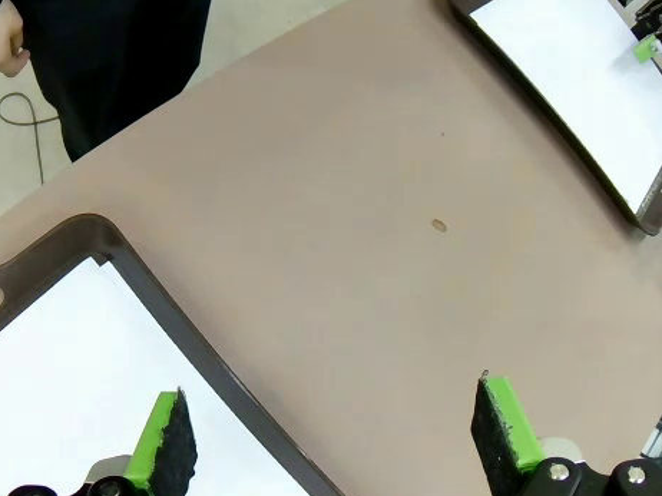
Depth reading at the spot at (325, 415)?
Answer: ~0.399m
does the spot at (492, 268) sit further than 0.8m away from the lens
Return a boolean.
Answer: False
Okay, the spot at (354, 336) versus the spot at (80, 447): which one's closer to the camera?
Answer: The spot at (80, 447)
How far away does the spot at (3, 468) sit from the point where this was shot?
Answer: ~0.308m
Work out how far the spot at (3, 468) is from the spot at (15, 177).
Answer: ~1.137m
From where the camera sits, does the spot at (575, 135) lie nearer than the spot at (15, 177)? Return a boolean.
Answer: True
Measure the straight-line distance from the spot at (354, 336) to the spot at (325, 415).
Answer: ~0.069m
